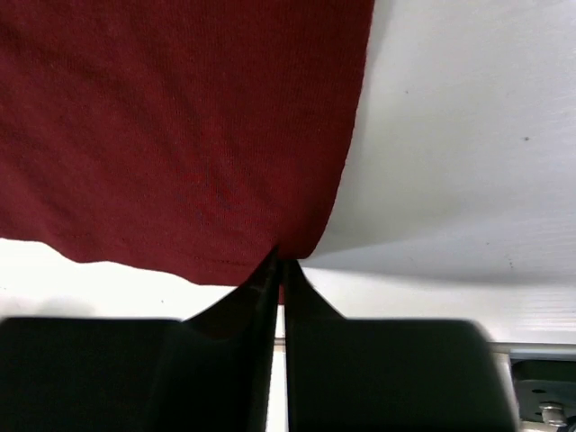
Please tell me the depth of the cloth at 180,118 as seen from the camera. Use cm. 10.2
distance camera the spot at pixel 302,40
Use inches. 3.0
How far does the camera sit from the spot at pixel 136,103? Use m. 0.102
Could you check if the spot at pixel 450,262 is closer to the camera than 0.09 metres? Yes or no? No
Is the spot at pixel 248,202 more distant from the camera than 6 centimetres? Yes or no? Yes
